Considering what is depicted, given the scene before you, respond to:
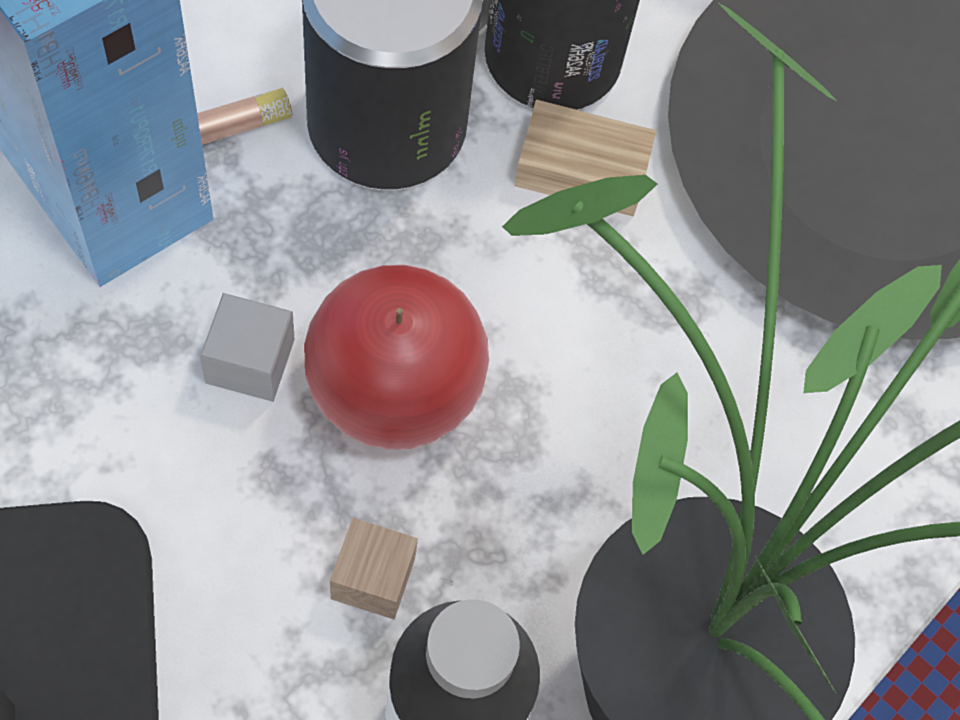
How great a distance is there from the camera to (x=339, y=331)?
2.233ft

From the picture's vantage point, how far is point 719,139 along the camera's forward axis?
0.790m

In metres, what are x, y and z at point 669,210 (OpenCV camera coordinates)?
(0.087, -0.069, 0.787)

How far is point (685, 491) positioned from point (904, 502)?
0.095 meters

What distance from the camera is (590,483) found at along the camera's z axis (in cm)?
73.2

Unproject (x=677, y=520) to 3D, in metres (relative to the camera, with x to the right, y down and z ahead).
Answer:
(0.073, 0.059, 0.631)

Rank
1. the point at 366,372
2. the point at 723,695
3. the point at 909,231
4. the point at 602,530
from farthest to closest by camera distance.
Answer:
the point at 909,231 > the point at 602,530 > the point at 366,372 > the point at 723,695

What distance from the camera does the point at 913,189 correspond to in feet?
2.610

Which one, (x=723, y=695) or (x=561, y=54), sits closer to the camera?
(x=723, y=695)

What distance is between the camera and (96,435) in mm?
724

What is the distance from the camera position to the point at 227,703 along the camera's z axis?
2.244 ft

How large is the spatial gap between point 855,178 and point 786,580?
31.3 cm

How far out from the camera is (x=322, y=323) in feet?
2.260

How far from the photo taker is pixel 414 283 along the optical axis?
68.9 centimetres

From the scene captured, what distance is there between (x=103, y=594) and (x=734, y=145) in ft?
1.140

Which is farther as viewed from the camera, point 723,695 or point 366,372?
point 366,372

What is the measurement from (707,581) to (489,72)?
293 millimetres
